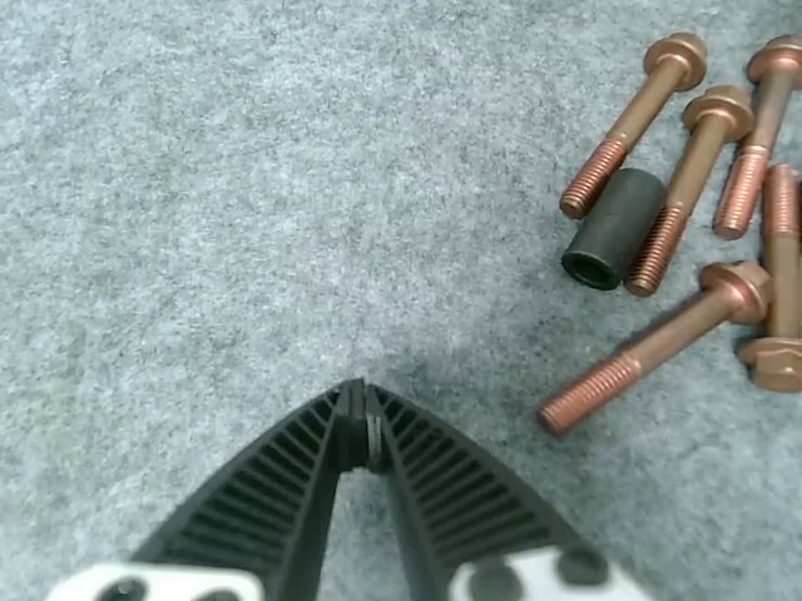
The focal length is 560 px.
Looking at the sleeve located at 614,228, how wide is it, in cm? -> 1.8 cm, roughly.
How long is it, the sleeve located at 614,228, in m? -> Approximately 0.037 m.
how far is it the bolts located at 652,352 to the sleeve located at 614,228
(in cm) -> Roughly 3.6 cm in a straight line.
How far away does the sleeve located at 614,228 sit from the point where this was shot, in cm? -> I'd estimate 16.1 cm.
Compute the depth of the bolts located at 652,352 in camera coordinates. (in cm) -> Close to 15.4 cm.
